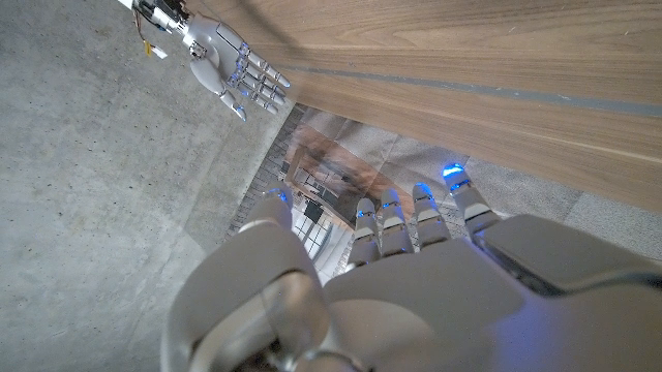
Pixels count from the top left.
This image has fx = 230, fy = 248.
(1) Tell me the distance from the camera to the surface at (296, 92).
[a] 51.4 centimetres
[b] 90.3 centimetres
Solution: [b]
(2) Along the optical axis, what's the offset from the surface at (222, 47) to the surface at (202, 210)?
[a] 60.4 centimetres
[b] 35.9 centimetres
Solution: [a]
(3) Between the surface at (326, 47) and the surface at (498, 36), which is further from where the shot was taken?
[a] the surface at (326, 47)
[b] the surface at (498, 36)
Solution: [a]
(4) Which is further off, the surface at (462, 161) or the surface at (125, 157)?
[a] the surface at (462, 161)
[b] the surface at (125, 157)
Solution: [b]
